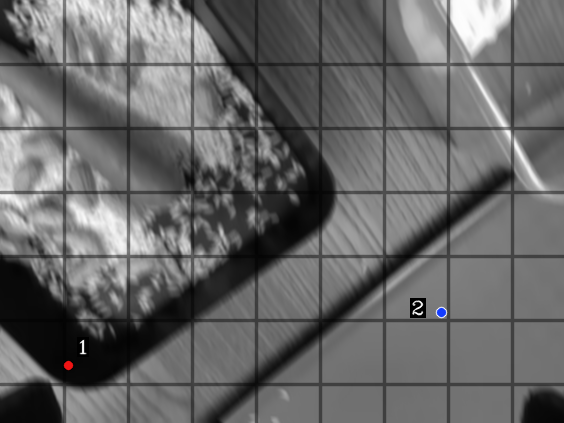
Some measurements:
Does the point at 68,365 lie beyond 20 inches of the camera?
nope
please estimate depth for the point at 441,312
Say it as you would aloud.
twelve inches
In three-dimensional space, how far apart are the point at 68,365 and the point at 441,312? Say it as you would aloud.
nine inches
